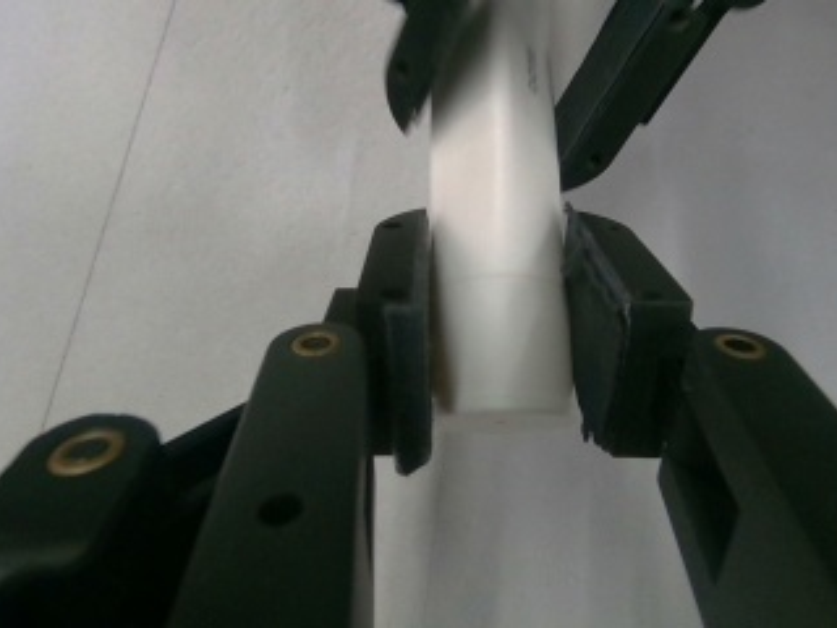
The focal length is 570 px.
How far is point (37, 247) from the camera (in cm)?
14.1
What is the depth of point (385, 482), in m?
0.131
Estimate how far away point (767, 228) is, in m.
0.152
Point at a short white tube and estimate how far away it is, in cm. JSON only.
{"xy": [500, 325], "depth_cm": 7.9}
